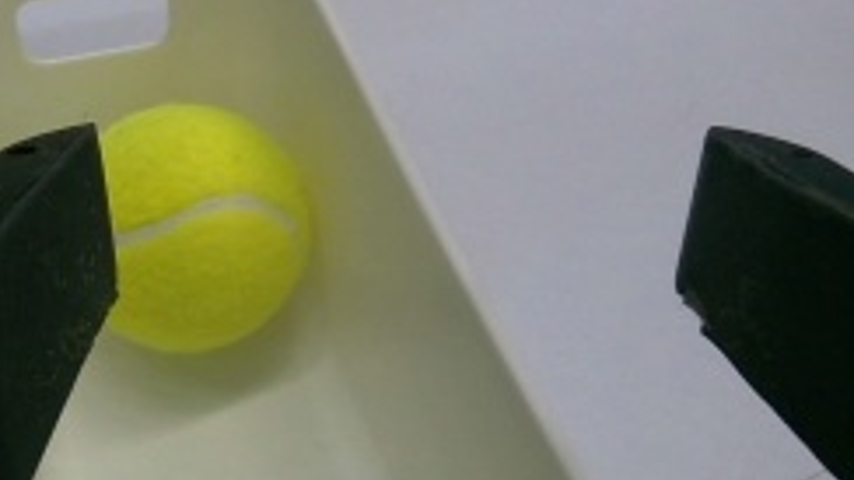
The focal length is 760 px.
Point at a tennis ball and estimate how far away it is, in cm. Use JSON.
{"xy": [208, 201], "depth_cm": 18.6}
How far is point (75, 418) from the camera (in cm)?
21.3
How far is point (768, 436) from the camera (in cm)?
24.0
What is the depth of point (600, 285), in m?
0.26
